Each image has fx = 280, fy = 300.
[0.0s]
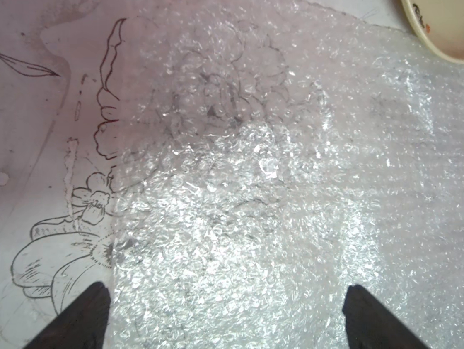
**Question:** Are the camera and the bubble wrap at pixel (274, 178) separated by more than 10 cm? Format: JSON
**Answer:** {"estimate": true}

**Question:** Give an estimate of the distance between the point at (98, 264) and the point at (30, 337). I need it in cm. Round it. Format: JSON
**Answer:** {"estimate_cm": 4}

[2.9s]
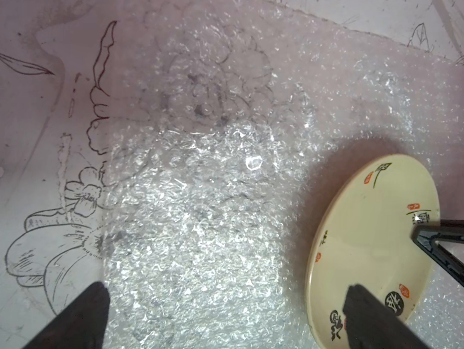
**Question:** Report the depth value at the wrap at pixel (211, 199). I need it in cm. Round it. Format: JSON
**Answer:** {"estimate_cm": 17}

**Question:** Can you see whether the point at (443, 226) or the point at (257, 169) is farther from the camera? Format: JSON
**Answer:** {"estimate": "point at (443, 226)"}

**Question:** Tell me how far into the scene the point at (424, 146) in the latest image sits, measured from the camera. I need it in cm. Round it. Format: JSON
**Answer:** {"estimate_cm": 25}

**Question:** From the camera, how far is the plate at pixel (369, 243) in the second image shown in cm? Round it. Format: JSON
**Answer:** {"estimate_cm": 24}

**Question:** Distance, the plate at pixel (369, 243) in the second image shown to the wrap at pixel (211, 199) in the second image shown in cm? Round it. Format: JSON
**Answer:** {"estimate_cm": 15}

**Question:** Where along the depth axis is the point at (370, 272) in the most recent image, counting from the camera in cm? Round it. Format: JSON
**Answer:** {"estimate_cm": 25}

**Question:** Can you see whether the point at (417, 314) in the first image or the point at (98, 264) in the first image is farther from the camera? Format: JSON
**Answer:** {"estimate": "point at (417, 314) in the first image"}

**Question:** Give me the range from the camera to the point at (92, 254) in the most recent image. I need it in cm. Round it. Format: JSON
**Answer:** {"estimate_cm": 15}

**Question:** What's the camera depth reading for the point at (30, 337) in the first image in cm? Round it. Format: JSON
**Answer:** {"estimate_cm": 14}

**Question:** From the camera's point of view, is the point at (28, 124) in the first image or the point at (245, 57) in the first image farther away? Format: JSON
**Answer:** {"estimate": "point at (245, 57) in the first image"}

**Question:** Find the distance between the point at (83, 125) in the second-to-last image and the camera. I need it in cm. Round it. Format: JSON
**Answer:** {"estimate_cm": 13}

